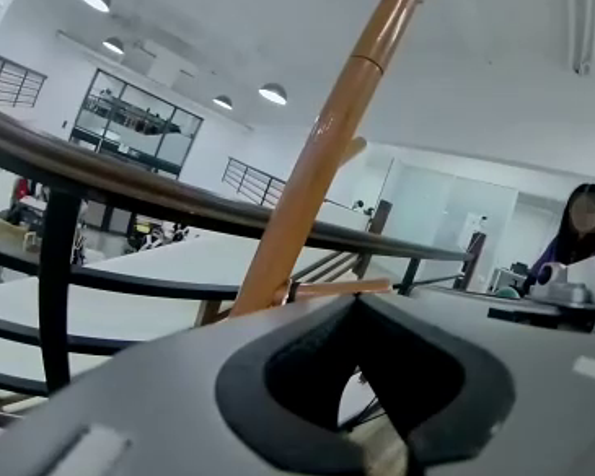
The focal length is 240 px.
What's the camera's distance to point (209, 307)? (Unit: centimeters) 233.3 cm.
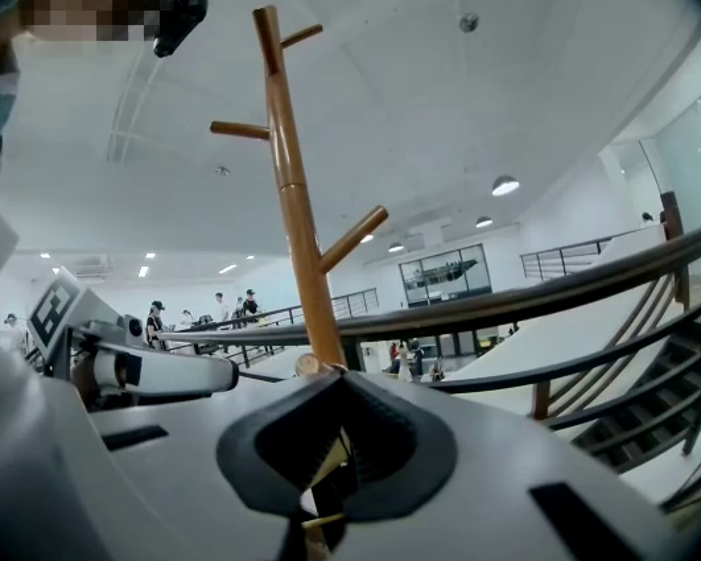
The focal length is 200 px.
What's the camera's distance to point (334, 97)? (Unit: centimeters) 193.5 cm.
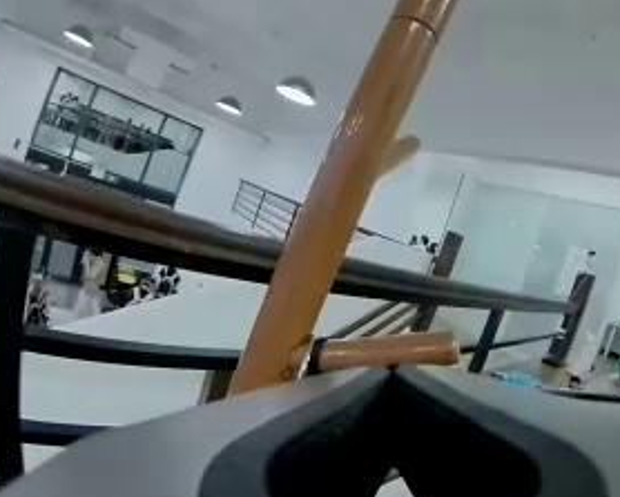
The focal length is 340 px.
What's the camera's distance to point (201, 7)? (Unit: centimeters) 397.6 cm.
